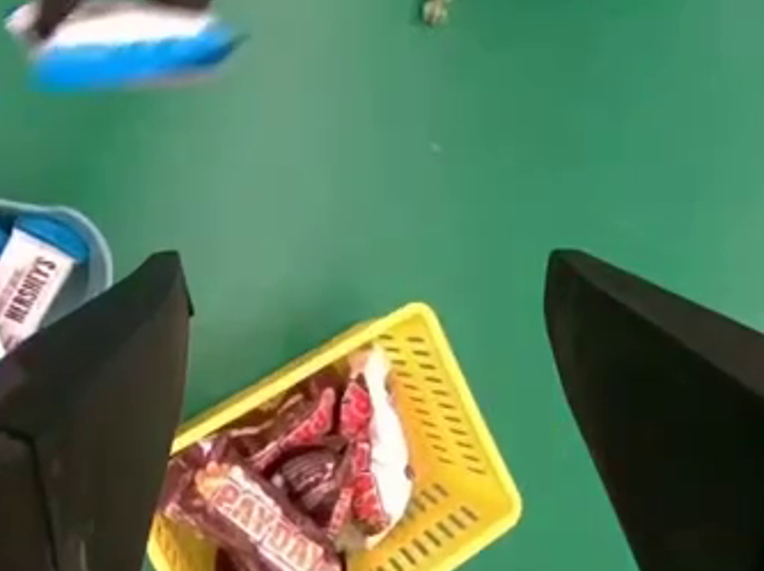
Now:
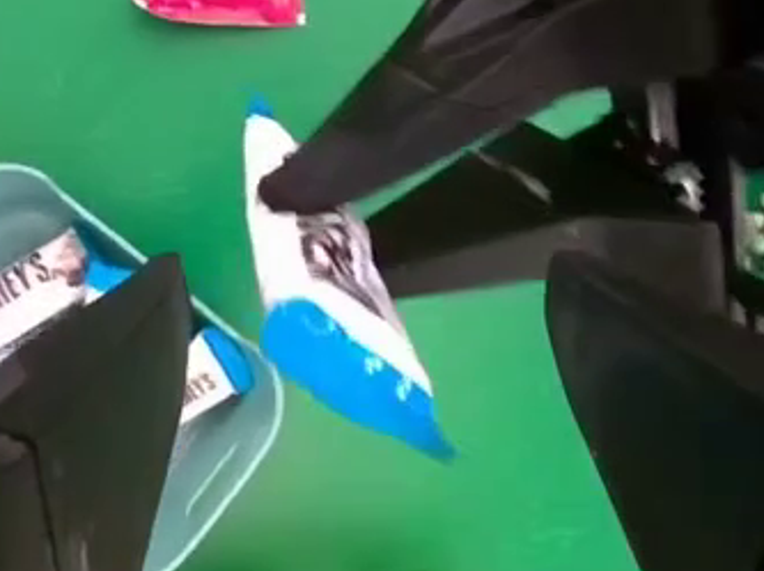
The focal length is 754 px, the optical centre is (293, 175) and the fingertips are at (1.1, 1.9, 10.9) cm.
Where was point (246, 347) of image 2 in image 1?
[59, 213]
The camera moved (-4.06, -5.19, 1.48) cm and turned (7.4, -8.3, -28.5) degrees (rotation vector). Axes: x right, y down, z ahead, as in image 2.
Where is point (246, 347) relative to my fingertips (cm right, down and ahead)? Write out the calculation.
Same point in image 1: (59, 213)
Lens distortion: small
With the camera's turn undone = (59, 213) rotated by (-7.4, 8.3, 28.5) degrees = (156, 217)
Disparity in y = 217 - 347 = -130 px
Pixels from centre = 217 - 175 = 42 px
Depth = (focal length * move down - pixels from centre * move ahead) / disparity = (754 * (-5.19) - 42 * 1.48) / (-130) = (-3913.26 - 62.16) / (-130) = -3975.42 / (-130) = 30.6 cm
Right of the camera = (x - centre x) * depth / focal length = (246 - 293) * 30.6 / 754 = -1.9 cm
Down from the camera = (y - centre y) * depth / focal length = (347 - 175) * 30.6 / 754 = 7.0 cm
From the fingertips = (right, down, depth) - fingertips = (-1.9, 7.0, 30.6) - (1.1, 1.9, 10.9) = (-3.0, 5.1, 19.7) cm
Would closing now pinch that exact spot? no
